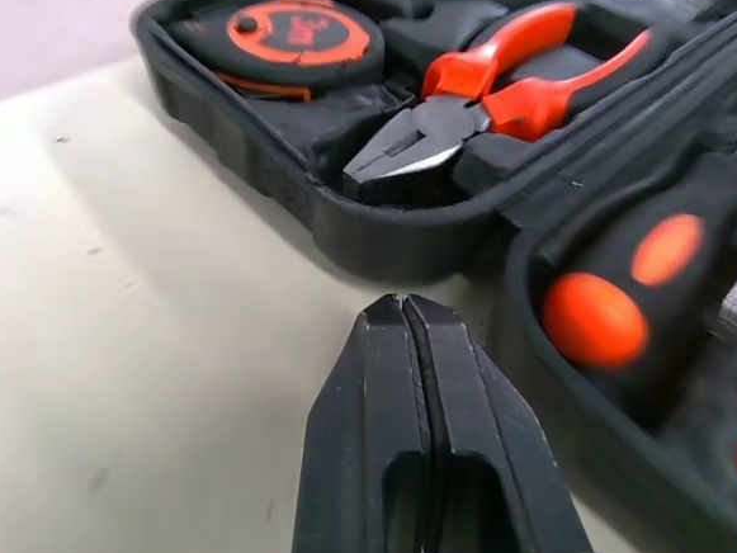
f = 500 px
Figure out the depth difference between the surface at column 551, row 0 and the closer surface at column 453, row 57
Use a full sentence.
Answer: Along the viewing axis, the surface at column 551, row 0 lies beyond the surface at column 453, row 57 by 4.8 cm.
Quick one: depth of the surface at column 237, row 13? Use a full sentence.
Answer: The camera's distance to the surface at column 237, row 13 comes out to 16.6 cm.
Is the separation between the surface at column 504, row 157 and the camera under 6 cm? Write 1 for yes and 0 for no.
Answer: 0
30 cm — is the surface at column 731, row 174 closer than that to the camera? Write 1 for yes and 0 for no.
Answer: 1
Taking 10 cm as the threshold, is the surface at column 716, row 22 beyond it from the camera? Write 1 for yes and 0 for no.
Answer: 1
